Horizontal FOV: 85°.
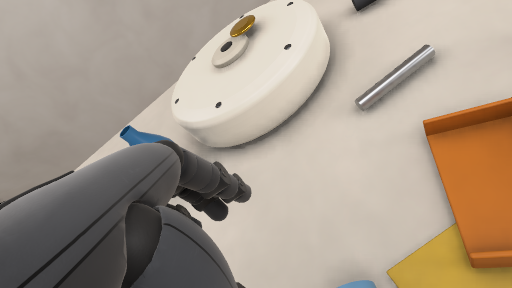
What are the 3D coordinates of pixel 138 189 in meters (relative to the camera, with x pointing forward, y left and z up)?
(0.088, 0.037, -0.014)

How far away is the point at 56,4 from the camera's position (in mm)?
1878

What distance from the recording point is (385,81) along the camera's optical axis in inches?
15.37

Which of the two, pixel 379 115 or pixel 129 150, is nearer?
pixel 129 150

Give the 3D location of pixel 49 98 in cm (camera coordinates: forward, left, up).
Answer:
(216.9, 158.7, 35.0)

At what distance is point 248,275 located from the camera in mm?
355

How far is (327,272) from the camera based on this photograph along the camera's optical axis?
305 mm

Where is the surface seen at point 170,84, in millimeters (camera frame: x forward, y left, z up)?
(2421, 733, 510)

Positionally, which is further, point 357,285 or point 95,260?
point 357,285

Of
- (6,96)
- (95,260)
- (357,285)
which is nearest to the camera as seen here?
(95,260)

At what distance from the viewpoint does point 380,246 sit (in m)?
0.291

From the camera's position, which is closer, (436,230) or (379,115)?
(436,230)

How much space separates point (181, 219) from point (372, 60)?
454 millimetres

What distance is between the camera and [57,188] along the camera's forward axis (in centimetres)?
7.3

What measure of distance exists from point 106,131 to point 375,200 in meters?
2.581

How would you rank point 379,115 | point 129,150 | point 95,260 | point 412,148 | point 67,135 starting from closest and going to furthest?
point 95,260
point 129,150
point 412,148
point 379,115
point 67,135

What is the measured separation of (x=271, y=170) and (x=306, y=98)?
0.136 meters

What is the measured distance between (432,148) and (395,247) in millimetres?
117

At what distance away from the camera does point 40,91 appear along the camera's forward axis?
6.966 feet

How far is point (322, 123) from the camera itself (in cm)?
43.7

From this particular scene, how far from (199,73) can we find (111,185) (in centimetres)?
53.8

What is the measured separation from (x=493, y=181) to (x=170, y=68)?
2.378 meters

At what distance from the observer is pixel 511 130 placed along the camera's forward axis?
0.281 meters
